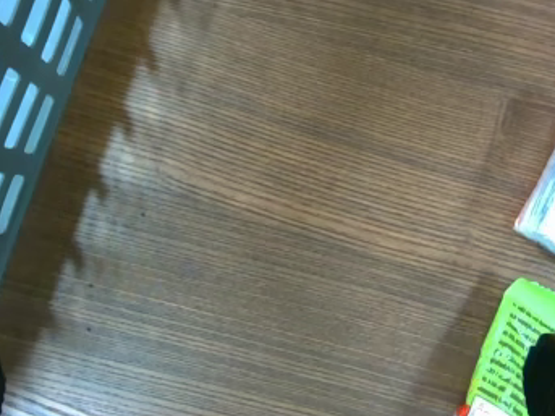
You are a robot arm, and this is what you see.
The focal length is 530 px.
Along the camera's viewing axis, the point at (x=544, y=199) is 10 inches out.
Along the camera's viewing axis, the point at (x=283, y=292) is 11 inches out.
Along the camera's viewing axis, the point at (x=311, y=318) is 11 inches out.
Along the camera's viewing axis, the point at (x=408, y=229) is 11 inches out.
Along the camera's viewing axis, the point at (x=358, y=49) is 11 inches out.
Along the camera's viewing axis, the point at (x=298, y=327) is 11 inches out.
